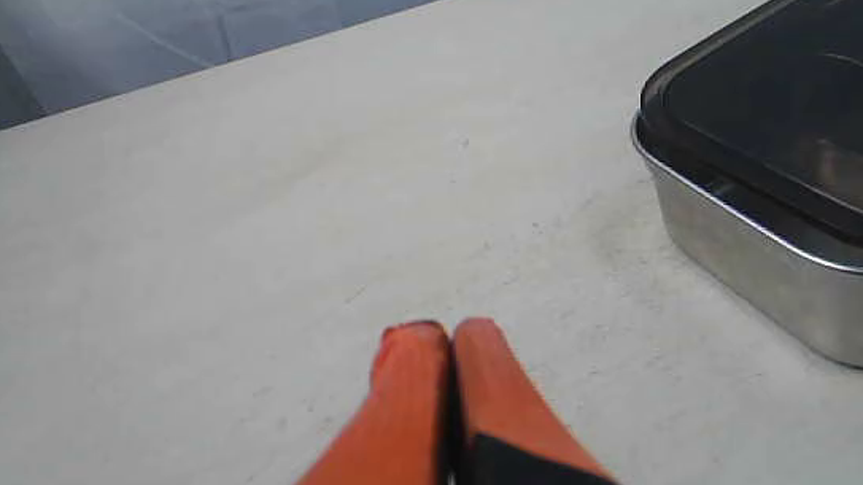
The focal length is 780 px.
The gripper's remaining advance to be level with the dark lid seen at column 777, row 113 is 199 mm.
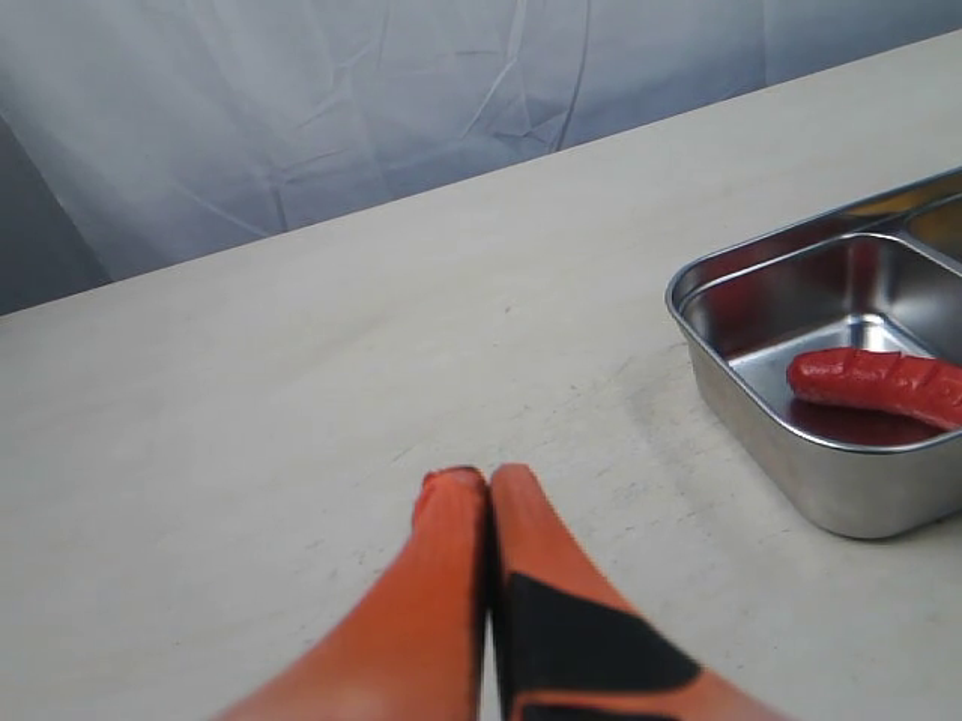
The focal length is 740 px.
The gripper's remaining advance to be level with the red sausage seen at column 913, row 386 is 194 mm.
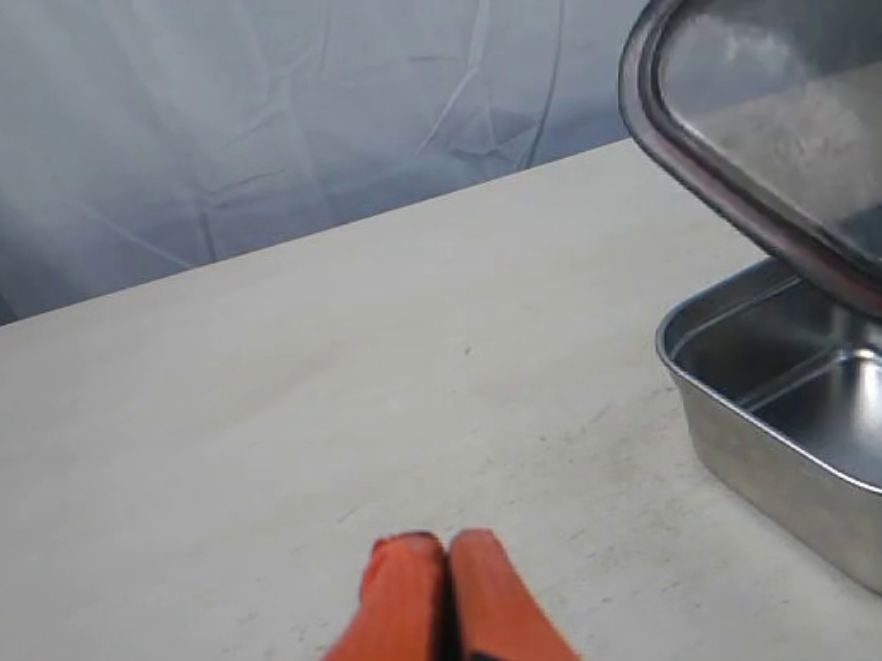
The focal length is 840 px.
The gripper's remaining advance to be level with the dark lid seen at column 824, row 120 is 182 mm.
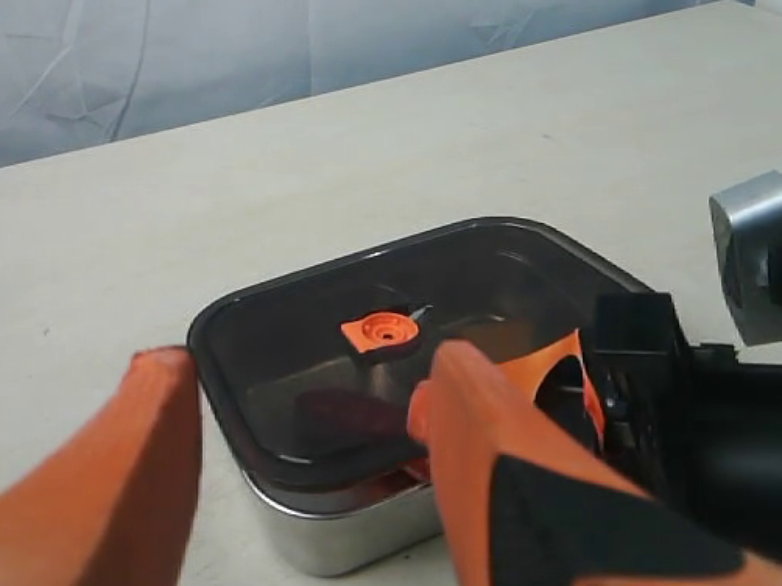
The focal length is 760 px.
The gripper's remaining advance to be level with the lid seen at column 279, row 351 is 268 mm.
